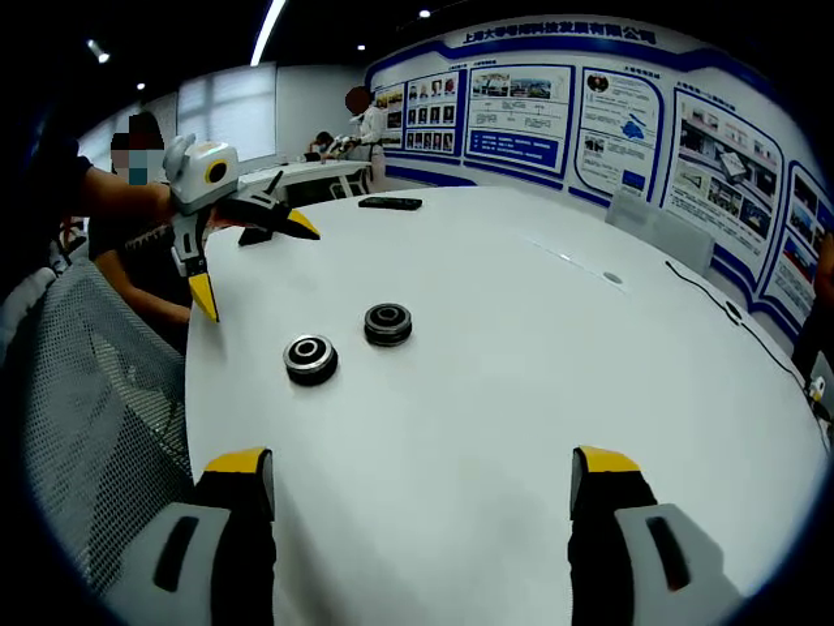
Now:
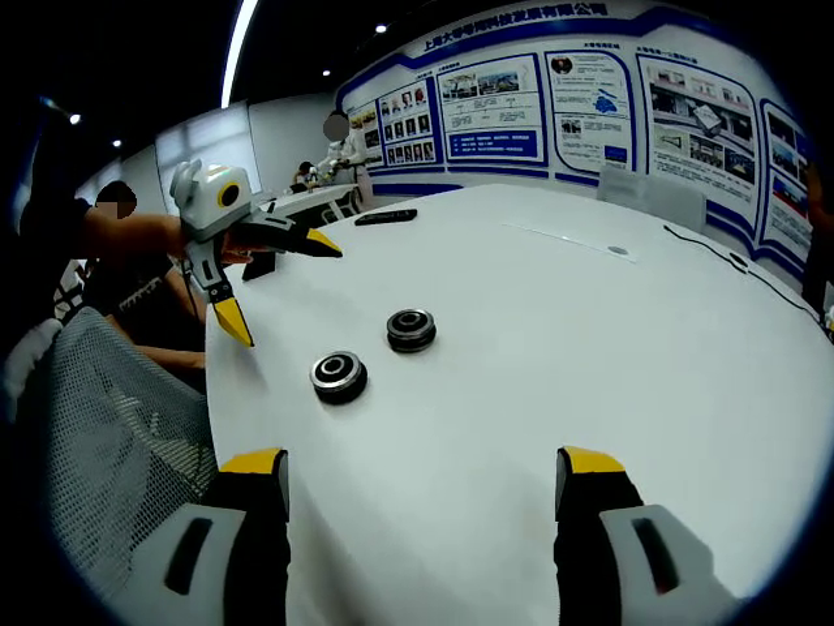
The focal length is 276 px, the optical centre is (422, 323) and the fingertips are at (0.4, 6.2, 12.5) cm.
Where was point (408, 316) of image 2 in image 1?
[387, 310]
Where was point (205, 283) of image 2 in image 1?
[183, 256]
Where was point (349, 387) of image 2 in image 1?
[319, 370]
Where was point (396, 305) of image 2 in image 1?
[378, 297]
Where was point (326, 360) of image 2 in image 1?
[300, 342]
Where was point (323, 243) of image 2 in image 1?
[304, 225]
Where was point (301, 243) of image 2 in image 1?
[282, 223]
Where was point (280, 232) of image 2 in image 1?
[263, 211]
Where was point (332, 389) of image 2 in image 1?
[303, 371]
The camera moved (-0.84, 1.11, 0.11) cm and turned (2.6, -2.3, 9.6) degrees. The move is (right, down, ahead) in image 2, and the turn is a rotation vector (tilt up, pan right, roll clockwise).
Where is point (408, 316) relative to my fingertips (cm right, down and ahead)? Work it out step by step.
Match in image 1: (387, 310)
Lens distortion: small
Corrected for the turn = (387, 310) rotated by (-2.6, 2.3, -9.6) degrees = (398, 328)
Disparity in y = 328 - 316 = 12 px
Pixels from centre = 328 - 323 = 5 px
Depth = (focal length · move down - pixels from centre · move ahead) / disparity = (276 · 1.11 - 5 · 0.11) / 12 = (306.36 - 0.55) / 12 = 305.81 / 12 = 25.5 cm
Right of the camera = (x - centre x) · depth / focal length = (408 - 422) · 25.5 / 276 = -1.3 cm
Down from the camera = (y - centre y) · depth / focal length = (316 - 323) · 25.5 / 276 = -0.6 cm
From the fingertips = (right, down, depth) - fingertips = (-1.3, -0.6, 25.5) - (0.4, 6.2, 12.5) = (-1.7, -6.8, 13.0) cm
Would the fingertips close on that exact spot? no
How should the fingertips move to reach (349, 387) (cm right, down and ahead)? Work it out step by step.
Match in image 1: (319, 370)
Lens distortion: too large to triangulate
Depth by eye ≈ 18.8 cm
Right of the camera ≈ -5.2 cm
Down from the camera ≈ 4.5 cm
From the fingertips = (right, down, depth) - fingertips = (-5.2, 4.5, 18.8) - (0.4, 6.2, 12.5) = (-5.6, -1.7, 6.3) cm
Would the fingertips close on that exact spot? no
